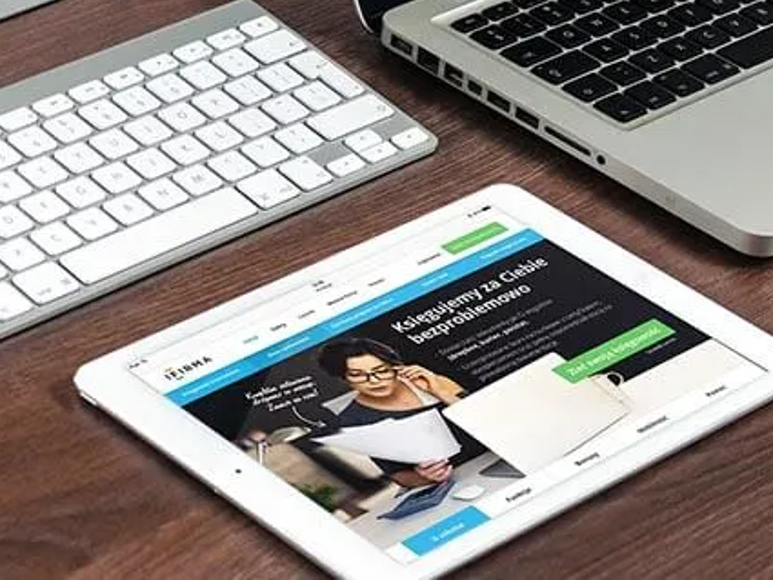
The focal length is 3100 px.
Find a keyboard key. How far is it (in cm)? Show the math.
Position in the image: (159, 235)
Opposite edges: (70, 271), (282, 179)
Size in the image = √((282 − 70)² + (271 − 179)²) = 231 px
Actual size ≈ 9.9 cm
Depth = focal length × actual size ÷ size in the image = 3100 × 9.9 ÷ 231 = 132.9 cm
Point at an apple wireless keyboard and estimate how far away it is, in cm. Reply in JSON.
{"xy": [77, 180], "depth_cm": 135.4}
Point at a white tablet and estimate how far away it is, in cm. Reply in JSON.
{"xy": [442, 388], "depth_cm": 124.0}
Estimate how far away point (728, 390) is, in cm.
124.0
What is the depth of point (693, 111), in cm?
138.5
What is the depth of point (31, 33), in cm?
150.0
